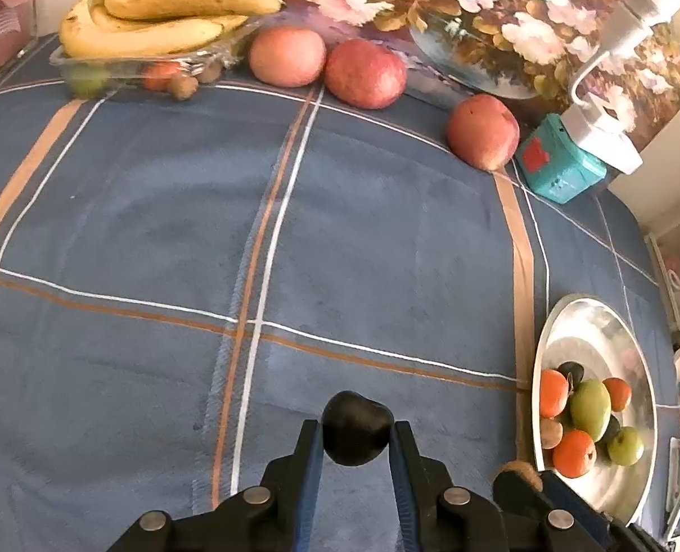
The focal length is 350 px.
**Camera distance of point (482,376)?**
about 22.4 centimeters

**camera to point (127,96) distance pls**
about 24.8 centimeters

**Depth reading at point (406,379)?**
about 20.6 centimeters

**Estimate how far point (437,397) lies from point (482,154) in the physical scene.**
about 23.9 centimeters

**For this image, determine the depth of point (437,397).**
about 20.7 centimeters

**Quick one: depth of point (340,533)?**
about 15.1 centimeters

